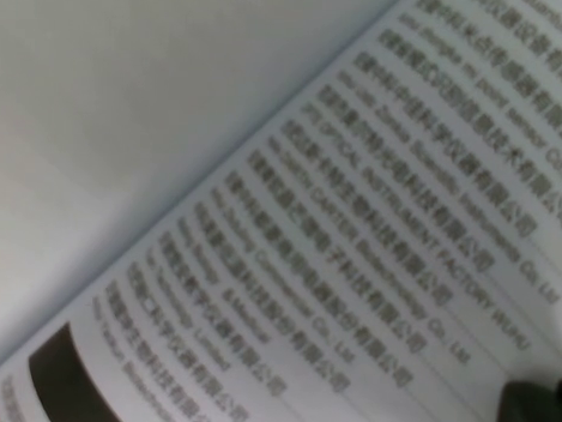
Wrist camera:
<question>What distance separates pixel [524, 419] from the camera in cm? No need to be exact.</question>
<answer>Roughly 10 cm</answer>
<question>Tell me the distance from the viewpoint to pixel [535, 407]. Use cm. No need to be exact.</question>
<answer>Roughly 10 cm</answer>
<question>What's the length of the vector from pixel [306, 70] to pixel [524, 419] in cm? No need to be exact.</question>
<answer>Roughly 8 cm</answer>
<question>what depth is pixel [306, 70] at
Use cm. No need to be exact.</question>
<answer>Roughly 15 cm</answer>
<question>Estimate how far from the lens pixel [330, 20] is. Use cm. No need to be exact.</question>
<answer>Roughly 15 cm</answer>
